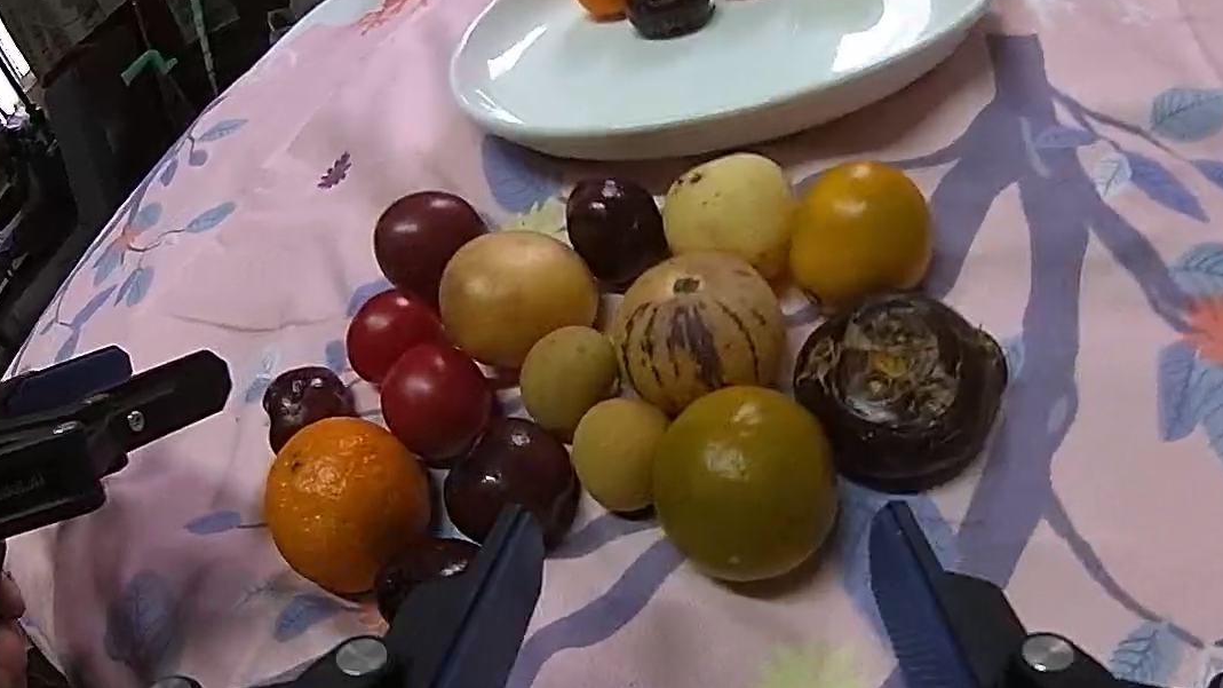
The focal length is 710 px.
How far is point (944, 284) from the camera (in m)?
0.188
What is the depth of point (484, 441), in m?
0.170
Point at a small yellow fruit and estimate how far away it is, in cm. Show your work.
Position in the image: (731, 203)
Opposite edges: (668, 190), (791, 224)
Apparent size = sqrt((791 - 668)^2 + (224 - 190)^2) = 128 px
True size: about 3.5 cm
Depth = focal length * true size / apparent size = 710 * 3.5 / 128 = 19.4 cm
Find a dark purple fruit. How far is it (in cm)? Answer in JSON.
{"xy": [306, 394], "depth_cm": 19.7}
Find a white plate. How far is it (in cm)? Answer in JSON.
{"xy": [788, 58], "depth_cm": 27.6}
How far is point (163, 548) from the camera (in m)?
0.181
